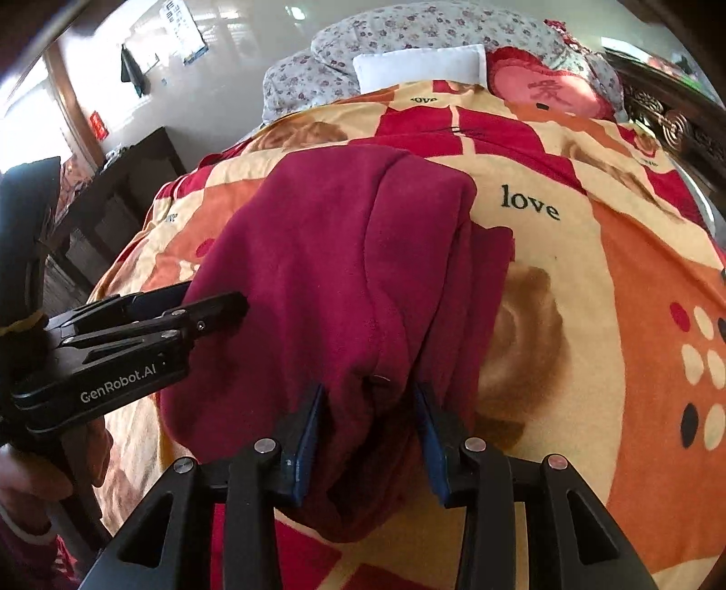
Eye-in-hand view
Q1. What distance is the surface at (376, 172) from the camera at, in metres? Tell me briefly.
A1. Maybe 0.170 meters.

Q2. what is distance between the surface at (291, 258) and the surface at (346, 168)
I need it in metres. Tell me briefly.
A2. Around 0.086 meters.

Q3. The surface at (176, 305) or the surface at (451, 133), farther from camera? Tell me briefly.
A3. The surface at (451, 133), by depth.

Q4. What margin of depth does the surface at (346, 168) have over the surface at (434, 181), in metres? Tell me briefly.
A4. Just about 0.032 meters.

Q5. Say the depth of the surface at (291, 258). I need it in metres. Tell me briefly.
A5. Looks like 0.161 meters.

